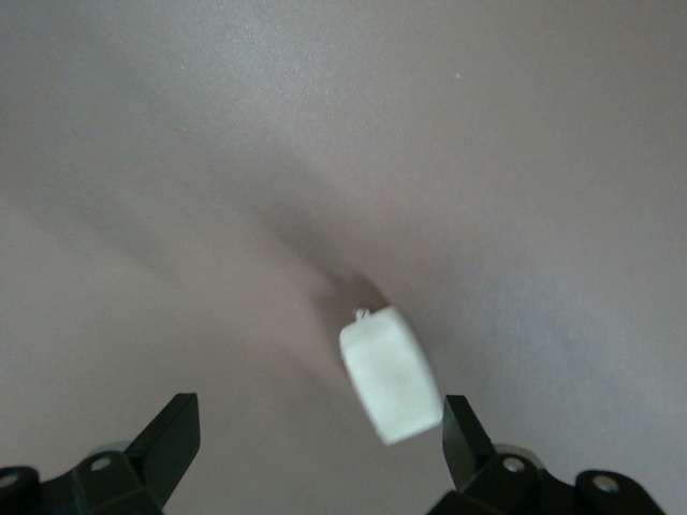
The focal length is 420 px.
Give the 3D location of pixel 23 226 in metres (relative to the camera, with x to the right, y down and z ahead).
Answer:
(-0.180, -0.020, 0.230)

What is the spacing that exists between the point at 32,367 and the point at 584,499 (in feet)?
0.95

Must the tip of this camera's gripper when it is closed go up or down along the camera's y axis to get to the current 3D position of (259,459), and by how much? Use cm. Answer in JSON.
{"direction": "down", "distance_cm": 6.3}

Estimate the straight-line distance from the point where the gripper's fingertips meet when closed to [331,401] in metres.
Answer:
0.09

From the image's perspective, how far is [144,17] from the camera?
0.674ft

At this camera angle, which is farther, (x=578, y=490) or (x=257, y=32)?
(x=257, y=32)

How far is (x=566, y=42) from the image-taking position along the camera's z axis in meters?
0.21

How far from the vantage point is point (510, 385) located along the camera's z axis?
9.78 inches

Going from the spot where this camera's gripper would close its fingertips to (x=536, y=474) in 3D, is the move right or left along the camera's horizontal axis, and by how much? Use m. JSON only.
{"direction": "right", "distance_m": 0.056}

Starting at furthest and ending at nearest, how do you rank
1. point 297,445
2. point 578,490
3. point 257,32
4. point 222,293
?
point 297,445
point 222,293
point 257,32
point 578,490

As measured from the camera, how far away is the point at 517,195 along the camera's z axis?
0.22m

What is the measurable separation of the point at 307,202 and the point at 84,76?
0.13 metres

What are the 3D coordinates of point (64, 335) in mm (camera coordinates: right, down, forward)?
(-167, 43, 244)

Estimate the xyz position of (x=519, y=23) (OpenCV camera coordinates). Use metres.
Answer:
(0.085, -0.119, 0.204)

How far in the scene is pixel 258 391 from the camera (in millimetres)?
251

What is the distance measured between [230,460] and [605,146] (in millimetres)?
285

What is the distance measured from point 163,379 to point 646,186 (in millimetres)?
295

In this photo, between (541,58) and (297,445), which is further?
(297,445)

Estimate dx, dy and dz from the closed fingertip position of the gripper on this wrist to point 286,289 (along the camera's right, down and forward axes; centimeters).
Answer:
(-2.4, -4.7, 7.2)

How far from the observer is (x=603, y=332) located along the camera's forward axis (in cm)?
24.0

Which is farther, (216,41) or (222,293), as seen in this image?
(222,293)

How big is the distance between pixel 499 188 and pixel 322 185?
0.311 feet

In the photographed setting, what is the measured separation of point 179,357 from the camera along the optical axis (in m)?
0.25

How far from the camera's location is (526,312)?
0.781ft

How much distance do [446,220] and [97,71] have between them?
198mm

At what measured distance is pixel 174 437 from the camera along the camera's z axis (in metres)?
0.13

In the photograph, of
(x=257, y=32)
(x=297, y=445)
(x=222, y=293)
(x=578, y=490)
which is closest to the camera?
(x=578, y=490)
